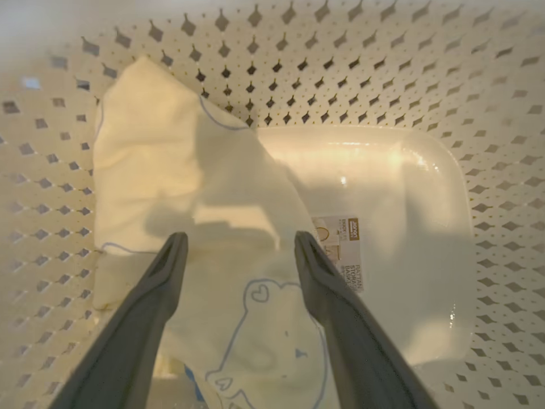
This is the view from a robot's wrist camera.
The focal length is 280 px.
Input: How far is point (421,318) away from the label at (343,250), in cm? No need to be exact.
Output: About 8 centimeters
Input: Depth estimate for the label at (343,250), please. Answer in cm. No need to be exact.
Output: About 21 centimeters
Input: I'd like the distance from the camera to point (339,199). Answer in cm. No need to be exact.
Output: About 21 centimeters
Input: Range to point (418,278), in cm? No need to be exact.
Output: About 22 centimeters
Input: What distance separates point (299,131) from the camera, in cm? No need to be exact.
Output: About 19 centimeters
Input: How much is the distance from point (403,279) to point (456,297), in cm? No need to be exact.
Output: About 5 centimeters
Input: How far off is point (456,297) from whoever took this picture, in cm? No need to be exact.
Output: About 23 centimeters
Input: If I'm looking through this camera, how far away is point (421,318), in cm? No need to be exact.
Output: About 22 centimeters
